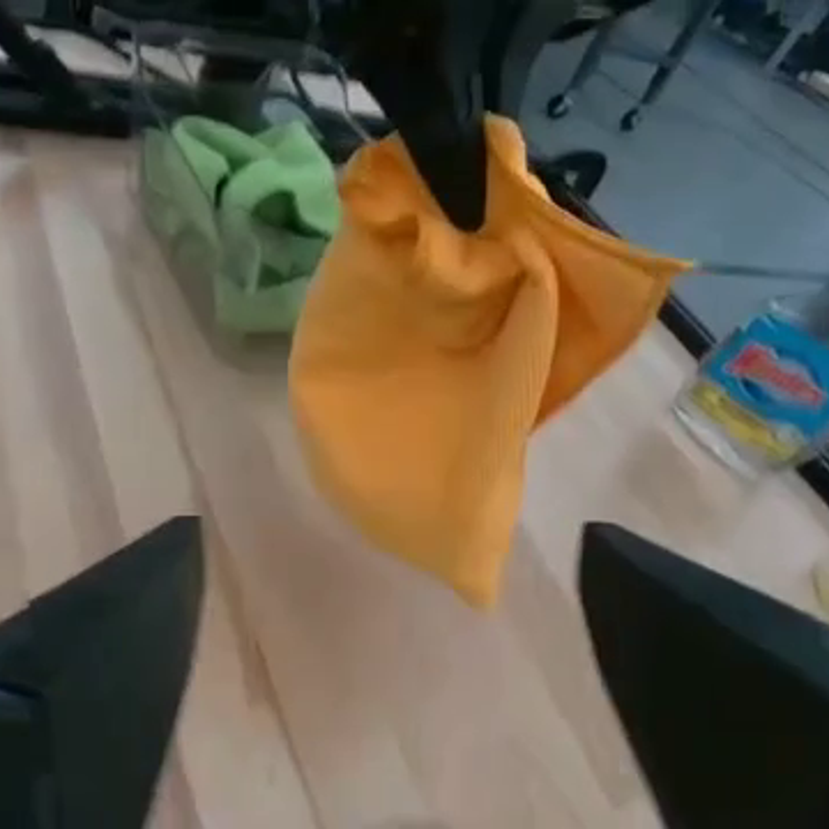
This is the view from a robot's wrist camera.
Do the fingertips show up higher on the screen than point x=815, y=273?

No.

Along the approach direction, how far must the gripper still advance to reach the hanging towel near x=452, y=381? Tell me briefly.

0.166 m from the fingertips.

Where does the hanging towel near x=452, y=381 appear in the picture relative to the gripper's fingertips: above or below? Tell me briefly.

In the picture, the hanging towel near x=452, y=381 is above the gripper's fingertips.

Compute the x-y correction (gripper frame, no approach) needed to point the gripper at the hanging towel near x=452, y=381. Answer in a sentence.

The gripper should go 0.035 m to the right and 0.028 m down.

